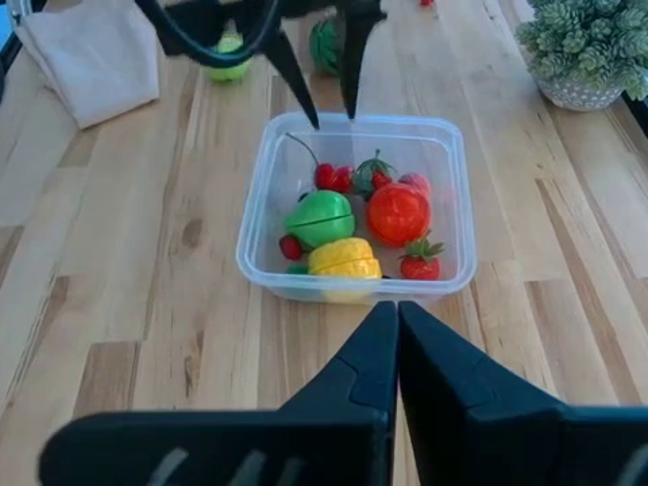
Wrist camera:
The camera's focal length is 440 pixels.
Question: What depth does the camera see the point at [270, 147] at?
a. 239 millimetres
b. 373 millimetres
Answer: b

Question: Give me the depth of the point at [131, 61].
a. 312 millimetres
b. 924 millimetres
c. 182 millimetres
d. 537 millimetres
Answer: d

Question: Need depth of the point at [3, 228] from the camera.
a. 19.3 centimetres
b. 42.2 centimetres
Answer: b

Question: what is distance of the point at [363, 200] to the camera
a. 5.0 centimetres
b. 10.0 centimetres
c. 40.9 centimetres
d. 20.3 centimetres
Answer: c

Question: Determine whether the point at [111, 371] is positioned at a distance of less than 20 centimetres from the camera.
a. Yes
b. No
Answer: b

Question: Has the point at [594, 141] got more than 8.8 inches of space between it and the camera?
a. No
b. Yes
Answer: b

